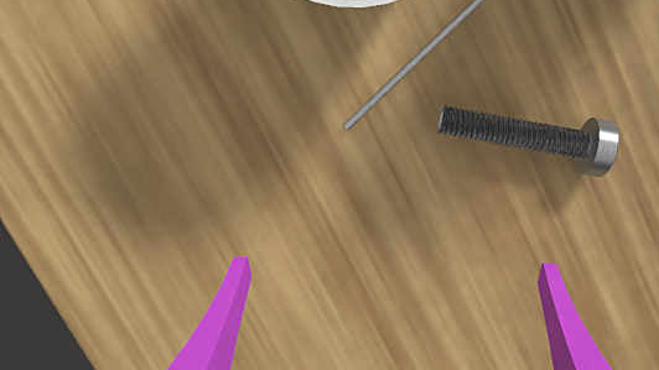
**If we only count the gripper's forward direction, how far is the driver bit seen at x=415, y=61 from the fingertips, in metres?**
0.102 metres in the pointing direction.

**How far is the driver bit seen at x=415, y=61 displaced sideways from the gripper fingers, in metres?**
Best guess: 0.007 metres right.

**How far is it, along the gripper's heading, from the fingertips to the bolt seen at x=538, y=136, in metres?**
0.078 metres along the approach axis.

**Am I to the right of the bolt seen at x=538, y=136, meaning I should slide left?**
No

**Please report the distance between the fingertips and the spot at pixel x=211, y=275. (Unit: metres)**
About 0.113 metres from the spot at pixel x=211, y=275.

